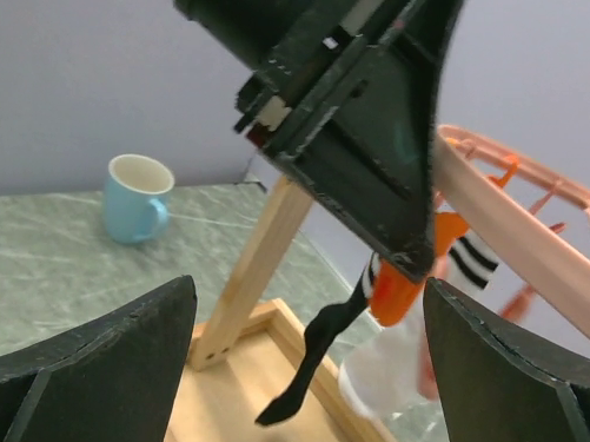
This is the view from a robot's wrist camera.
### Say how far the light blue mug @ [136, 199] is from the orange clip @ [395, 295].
Just about 19 in.

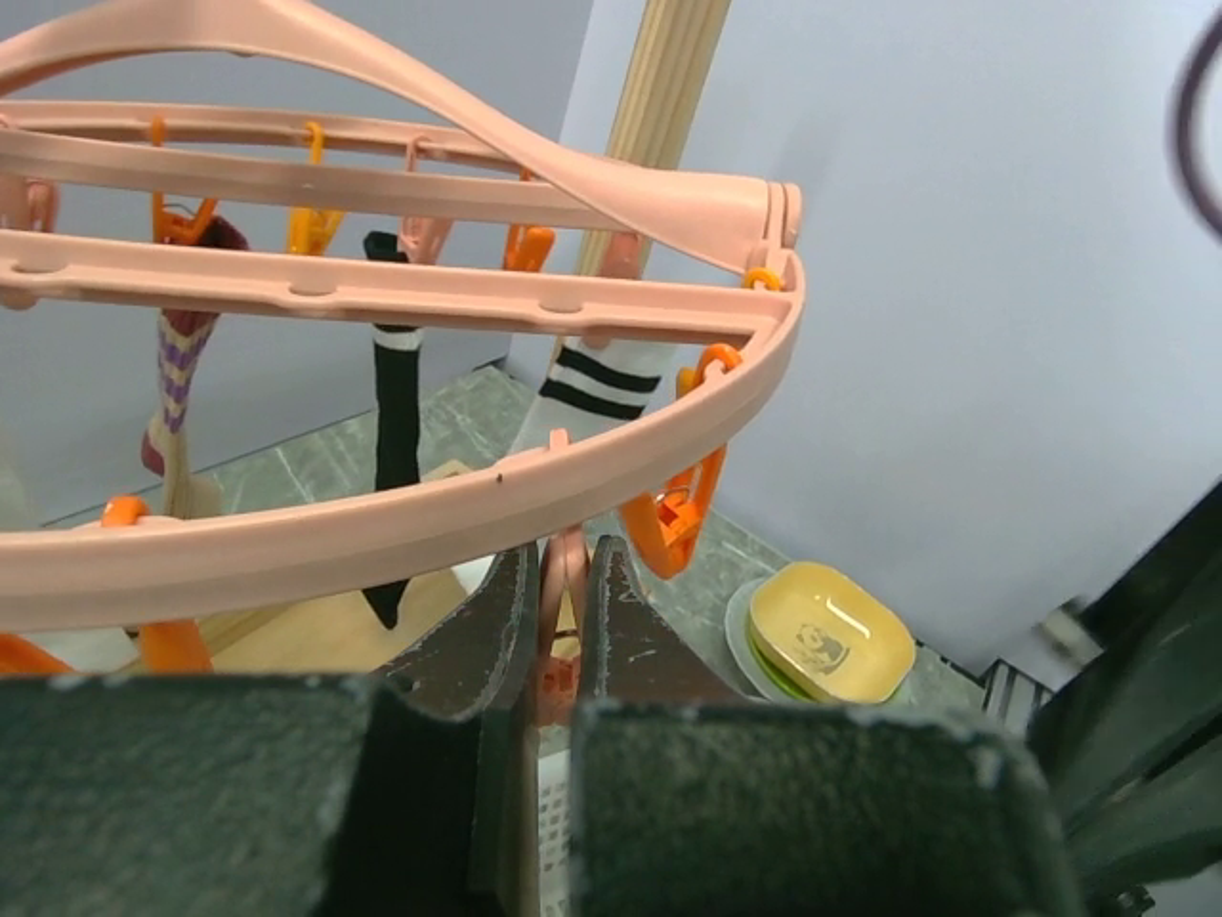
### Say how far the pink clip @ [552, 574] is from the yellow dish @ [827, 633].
Just about 25 in.

